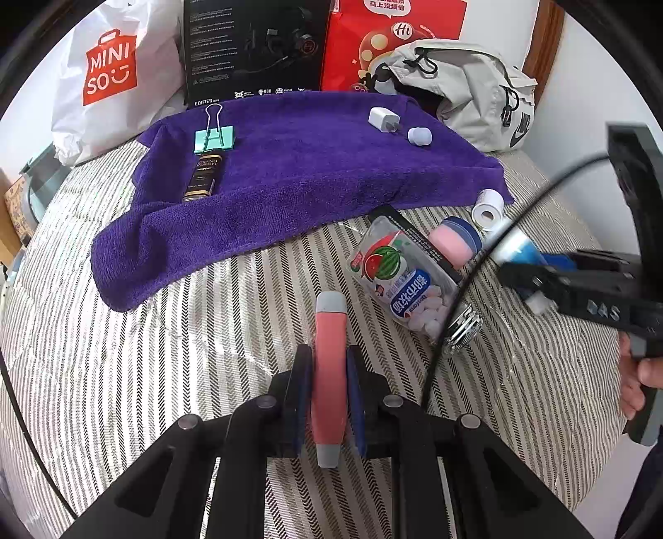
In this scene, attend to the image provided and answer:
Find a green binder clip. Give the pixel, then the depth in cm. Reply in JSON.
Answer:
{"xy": [214, 138], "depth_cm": 20.8}

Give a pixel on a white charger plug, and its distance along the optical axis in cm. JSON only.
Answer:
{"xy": [383, 120], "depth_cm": 25.7}

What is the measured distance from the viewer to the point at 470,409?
0.378ft

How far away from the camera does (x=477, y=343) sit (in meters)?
0.138

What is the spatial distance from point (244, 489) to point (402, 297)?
0.365ft

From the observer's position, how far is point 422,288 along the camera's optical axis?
0.121 meters

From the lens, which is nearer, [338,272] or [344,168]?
[338,272]

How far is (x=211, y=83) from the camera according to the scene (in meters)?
0.261

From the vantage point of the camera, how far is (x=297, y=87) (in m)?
0.309

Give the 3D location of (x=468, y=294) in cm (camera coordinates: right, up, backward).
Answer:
(9.9, -0.4, -15.8)

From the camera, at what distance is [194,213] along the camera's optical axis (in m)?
0.128

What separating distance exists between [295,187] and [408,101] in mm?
290

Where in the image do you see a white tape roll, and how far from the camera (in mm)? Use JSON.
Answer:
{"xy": [489, 209], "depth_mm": 183}

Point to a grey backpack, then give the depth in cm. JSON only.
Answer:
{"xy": [463, 91], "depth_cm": 24.3}

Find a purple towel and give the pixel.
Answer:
(289, 174)

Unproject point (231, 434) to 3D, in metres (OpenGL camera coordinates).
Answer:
(-0.028, -0.042, -0.061)

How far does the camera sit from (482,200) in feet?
0.614

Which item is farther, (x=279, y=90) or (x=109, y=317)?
(x=279, y=90)

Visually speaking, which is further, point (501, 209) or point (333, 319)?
point (501, 209)

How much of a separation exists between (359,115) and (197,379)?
0.354m

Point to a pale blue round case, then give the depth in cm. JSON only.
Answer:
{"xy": [419, 135], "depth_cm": 24.6}

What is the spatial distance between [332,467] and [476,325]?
9.8 cm

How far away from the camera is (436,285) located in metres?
0.118
